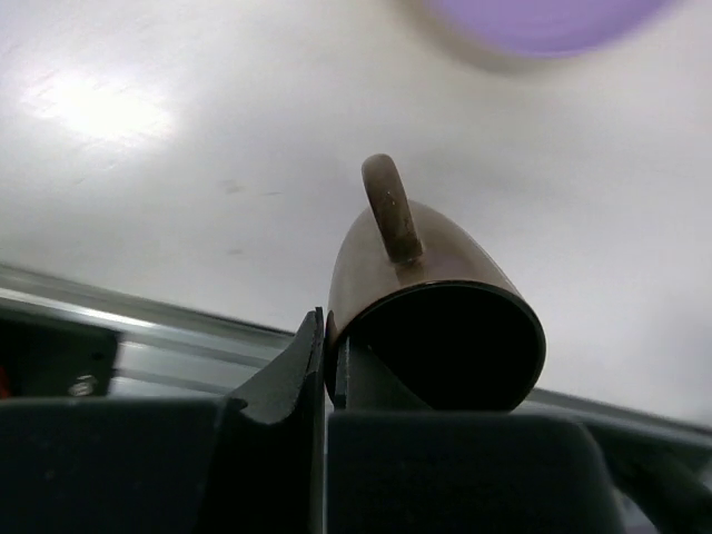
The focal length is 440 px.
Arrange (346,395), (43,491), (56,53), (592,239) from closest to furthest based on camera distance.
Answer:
(43,491) < (346,395) < (56,53) < (592,239)

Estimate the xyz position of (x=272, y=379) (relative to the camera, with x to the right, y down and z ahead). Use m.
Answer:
(-0.017, 0.022, 0.088)

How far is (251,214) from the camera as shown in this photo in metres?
0.253

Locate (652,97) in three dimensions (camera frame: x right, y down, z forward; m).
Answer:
(0.185, -0.107, 0.267)

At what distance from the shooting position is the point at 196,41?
0.682 feet

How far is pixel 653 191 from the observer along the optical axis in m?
0.299

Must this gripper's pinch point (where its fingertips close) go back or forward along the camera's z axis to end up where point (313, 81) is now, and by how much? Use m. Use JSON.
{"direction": "forward", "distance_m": 0.077}

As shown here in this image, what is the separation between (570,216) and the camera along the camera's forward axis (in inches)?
11.64

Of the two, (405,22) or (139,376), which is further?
(139,376)

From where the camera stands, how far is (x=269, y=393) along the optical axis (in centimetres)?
8.1

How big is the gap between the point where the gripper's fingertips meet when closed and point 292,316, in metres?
0.147

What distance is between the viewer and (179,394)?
0.299m

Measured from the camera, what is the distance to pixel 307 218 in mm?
261

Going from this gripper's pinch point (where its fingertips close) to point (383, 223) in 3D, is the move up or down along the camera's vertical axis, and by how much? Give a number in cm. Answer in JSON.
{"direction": "up", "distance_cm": 3.0}

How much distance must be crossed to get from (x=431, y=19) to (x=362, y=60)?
0.041 meters

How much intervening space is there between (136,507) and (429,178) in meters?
0.253

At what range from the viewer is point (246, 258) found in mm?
265

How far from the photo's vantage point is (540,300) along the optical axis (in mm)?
326

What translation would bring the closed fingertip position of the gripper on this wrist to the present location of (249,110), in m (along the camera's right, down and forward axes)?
(-0.049, -0.101, 0.078)

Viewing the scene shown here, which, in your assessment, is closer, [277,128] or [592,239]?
[277,128]

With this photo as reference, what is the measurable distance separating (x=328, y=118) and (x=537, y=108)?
12.5 centimetres

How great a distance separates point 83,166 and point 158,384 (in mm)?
148

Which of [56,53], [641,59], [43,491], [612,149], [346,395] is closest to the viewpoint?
[43,491]

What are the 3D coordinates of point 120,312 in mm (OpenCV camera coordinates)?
(-141, 25, 261)

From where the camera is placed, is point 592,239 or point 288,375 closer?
point 288,375

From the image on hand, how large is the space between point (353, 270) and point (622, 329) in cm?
31.7
